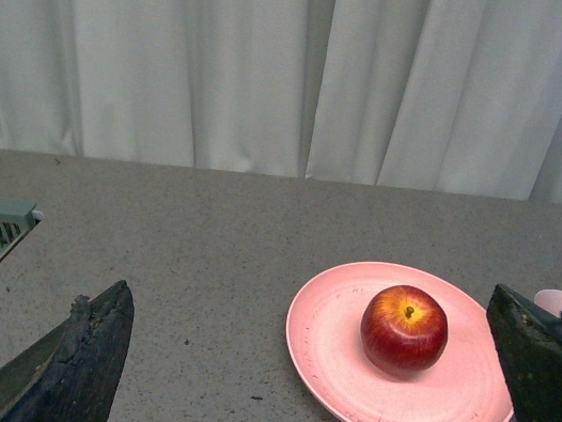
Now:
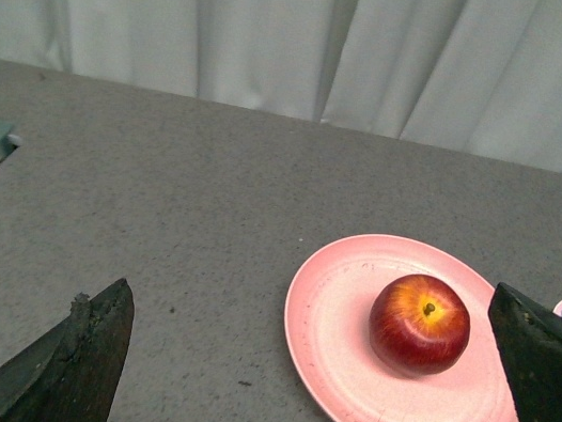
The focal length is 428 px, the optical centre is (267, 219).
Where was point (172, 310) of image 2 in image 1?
[187, 342]
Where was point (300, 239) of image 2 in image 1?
[296, 275]
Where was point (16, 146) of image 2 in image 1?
[38, 221]
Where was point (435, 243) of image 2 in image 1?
[417, 268]
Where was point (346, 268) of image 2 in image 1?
[338, 294]
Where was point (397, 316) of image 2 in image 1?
[382, 319]
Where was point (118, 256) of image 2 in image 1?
[135, 302]
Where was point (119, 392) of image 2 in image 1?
[145, 414]
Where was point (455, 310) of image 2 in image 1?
[432, 310]
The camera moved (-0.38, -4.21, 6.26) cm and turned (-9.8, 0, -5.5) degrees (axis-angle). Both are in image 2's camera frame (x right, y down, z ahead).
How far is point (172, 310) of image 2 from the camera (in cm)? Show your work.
Same point in image 1: (187, 342)
Lens distortion: small
Without the rotation = (187, 342) rotated by (9.8, 0, 5.5) degrees = (182, 258)
Shift in y = 258 - 310 = -52 px
Pixels from centre = 258 - 219 = 39 px
Depth = (focal length * move down - pixels from centre * move ahead) / shift = (428 * (-4.21) - 39 * 6.26) / (-52) = (-1801.88 - 244.14) / (-52) = -2046.02 / (-52) = 39.3 cm
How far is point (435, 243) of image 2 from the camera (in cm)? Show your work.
Same point in image 1: (417, 268)
Lens distortion: small
Without the rotation = (417, 268) rotated by (9.8, 0, 5.5) degrees = (414, 209)
Shift in y = 209 - 243 = -34 px
Pixels from centre = 209 - 219 = -10 px
Depth = (focal length * move down - pixels from centre * move ahead) / shift = (428 * (-4.21) - (-10) * 6.26) / (-34) = (-1801.88 - (-62.6)) / (-34) = -1739.28 / (-34) = 51.2 cm
